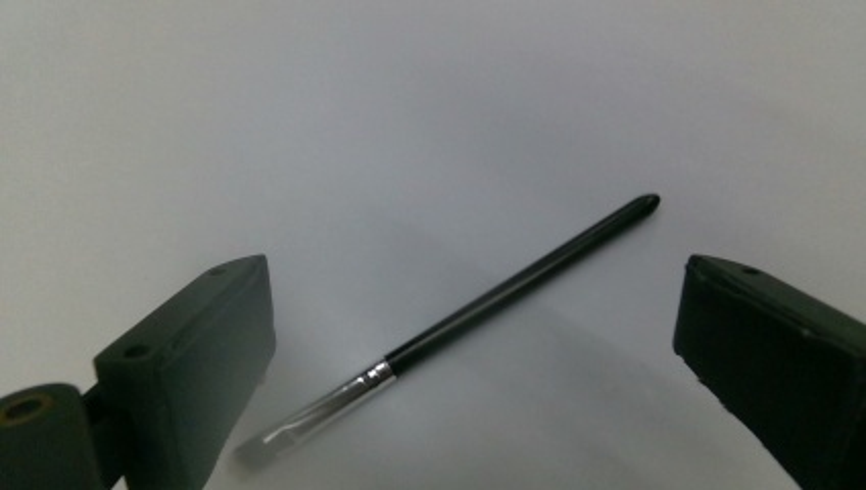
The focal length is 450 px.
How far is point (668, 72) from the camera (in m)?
0.169
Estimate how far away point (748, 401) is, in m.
0.076
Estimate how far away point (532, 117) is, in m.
0.166
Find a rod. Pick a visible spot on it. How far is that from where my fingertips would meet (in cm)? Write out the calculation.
Where the fingertips would meet: at (467, 270), depth: about 11.2 cm
Rod: at (293, 431), depth: about 13.1 cm
Forward = object depth - fingertip depth = 13.1 - 11.2 = 1.9 cm
Right of the fingertips: about -5.0 cm
Down from the fingertips: about 4.9 cm
Total distance = sqrt(forward^2 + right^2 + down^2) = sqrt(1.9^2 + (-5.0)^2 + 4.9^2) = 7.3 cm
